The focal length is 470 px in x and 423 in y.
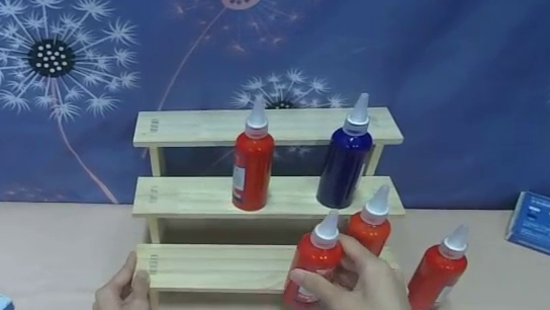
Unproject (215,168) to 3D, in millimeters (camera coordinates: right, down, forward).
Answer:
(-81, 20, 649)

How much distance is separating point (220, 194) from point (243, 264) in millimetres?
93

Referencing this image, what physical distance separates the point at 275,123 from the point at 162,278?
233 millimetres

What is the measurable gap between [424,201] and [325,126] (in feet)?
0.894

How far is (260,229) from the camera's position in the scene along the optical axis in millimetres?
595

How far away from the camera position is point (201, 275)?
0.513m

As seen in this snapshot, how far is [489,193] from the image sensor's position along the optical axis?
75.7cm

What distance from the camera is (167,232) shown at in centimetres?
61.1

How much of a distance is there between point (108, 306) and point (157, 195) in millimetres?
150

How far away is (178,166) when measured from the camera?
646 mm

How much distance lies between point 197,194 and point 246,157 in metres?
0.094

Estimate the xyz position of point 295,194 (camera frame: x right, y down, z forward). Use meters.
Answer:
(0.022, 0.051, 0.560)

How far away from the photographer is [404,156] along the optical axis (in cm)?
67.4

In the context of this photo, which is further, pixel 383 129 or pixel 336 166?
pixel 383 129

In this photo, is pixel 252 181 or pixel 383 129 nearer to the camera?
pixel 252 181

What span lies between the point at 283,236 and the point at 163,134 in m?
0.205

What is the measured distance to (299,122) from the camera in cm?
56.2

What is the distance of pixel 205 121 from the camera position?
1.865ft

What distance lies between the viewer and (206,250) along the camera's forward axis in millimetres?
560

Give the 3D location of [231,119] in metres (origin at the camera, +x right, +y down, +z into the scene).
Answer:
(-0.053, -0.047, 0.576)
